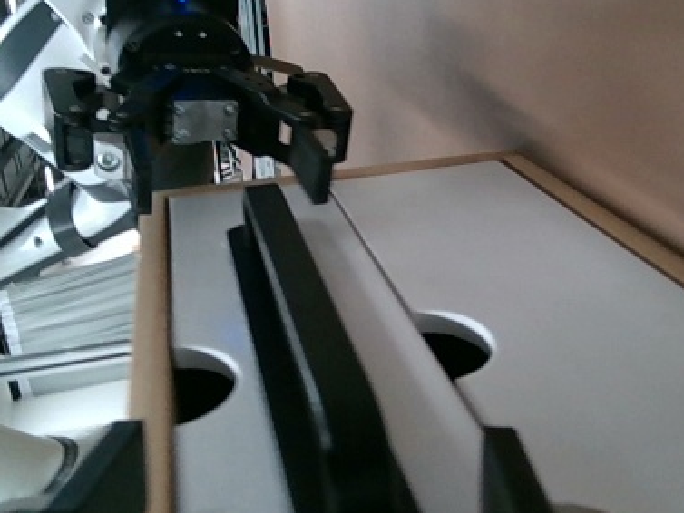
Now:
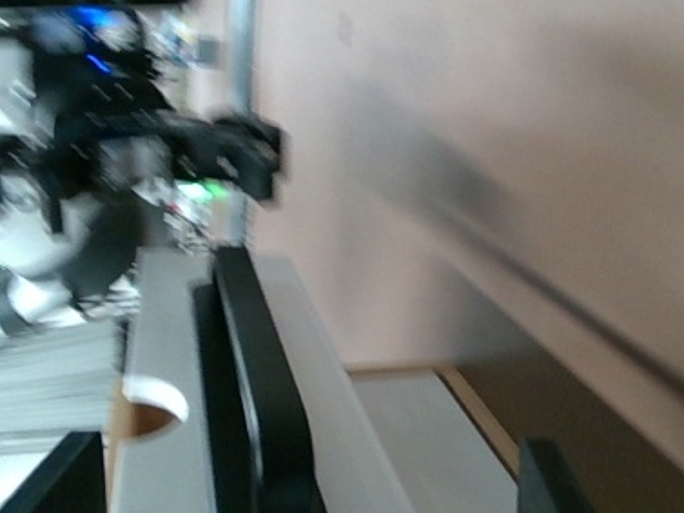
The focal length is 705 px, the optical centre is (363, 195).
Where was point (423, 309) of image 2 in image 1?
[473, 109]
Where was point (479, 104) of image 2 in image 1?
out of view
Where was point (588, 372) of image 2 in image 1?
out of view
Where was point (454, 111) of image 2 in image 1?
out of view
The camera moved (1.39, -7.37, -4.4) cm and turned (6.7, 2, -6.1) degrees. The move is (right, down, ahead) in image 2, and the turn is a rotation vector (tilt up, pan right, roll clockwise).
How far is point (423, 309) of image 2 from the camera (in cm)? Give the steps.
Match in image 1: (473, 109)
Lens distortion: small
With the camera's turn undone = (473, 109) rotated by (-6.7, -2, 6.1) degrees = (451, 203)
Disparity in y = 203 - 309 = -106 px
Pixels from centre = 203 - 195 = 8 px
Depth = (focal length * move down - pixels from centre * move ahead) / disparity = (705 * (-7.37) - 8 * (-4.4)) / (-106) = (-5195.85 - (-35.2)) / (-106) = -5160.65 / (-106) = 48.7 cm
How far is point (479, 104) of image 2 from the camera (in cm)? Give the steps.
Match in image 1: out of view, so can't triangulate
Depth: about 40.9 cm
